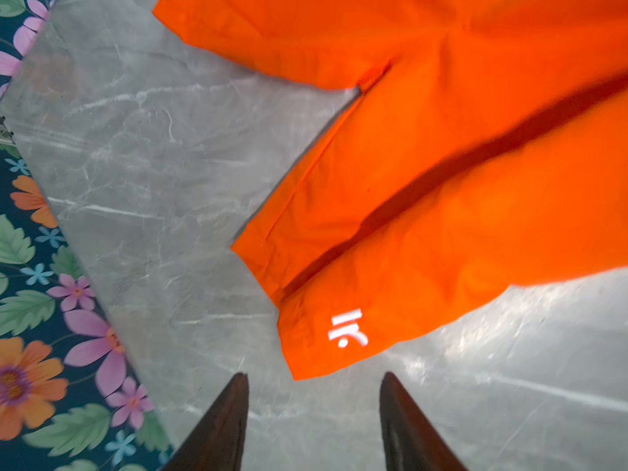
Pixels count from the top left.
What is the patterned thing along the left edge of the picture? It is a dark teal fabric or covering printed with colourful flowers and leaves.
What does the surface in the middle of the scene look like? It is a smooth grey surface with pale, marble-like streaks and creases.
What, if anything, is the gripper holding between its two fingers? The gripper isn't holding anything; its fingers are open and empty.
Now find how far the surface at (x=299, y=156) is from the point at (x=347, y=332). Give it in cm. Leave out the unit. 15.6
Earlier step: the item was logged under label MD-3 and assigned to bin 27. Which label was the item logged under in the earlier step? MD-3
